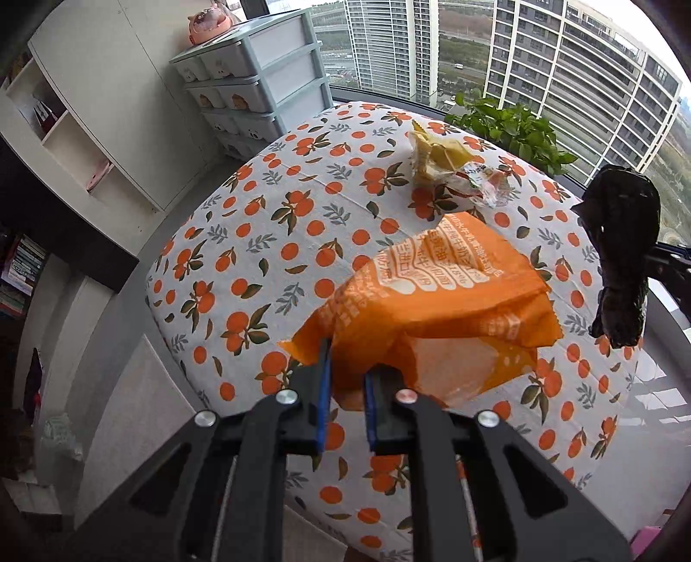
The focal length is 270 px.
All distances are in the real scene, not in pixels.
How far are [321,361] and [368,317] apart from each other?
0.024 metres

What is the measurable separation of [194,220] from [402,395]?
0.386 meters

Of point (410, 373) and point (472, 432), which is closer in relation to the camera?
point (472, 432)

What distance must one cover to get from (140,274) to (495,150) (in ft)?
5.493

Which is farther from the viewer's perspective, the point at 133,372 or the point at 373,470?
the point at 133,372

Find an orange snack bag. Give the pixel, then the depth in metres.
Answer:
[436, 311], 0.095 metres

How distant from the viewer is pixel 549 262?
238 millimetres

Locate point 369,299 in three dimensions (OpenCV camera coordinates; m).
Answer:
(0.008, 0.007, 0.101)

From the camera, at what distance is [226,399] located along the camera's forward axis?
237 millimetres

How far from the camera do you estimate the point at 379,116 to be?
14.98 inches

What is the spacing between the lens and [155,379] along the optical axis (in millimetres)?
926

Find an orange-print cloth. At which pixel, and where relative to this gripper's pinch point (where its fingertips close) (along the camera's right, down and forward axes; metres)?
[259,242], offset (-0.104, -0.081, 0.171)

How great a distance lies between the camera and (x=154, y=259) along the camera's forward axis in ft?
3.983

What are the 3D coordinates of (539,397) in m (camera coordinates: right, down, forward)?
(0.185, 0.111, 0.188)

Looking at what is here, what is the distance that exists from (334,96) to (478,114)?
2.689 ft

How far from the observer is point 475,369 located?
0.117 meters

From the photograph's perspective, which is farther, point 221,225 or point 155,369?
point 155,369

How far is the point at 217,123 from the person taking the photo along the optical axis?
1.094m

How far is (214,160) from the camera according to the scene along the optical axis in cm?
139.8
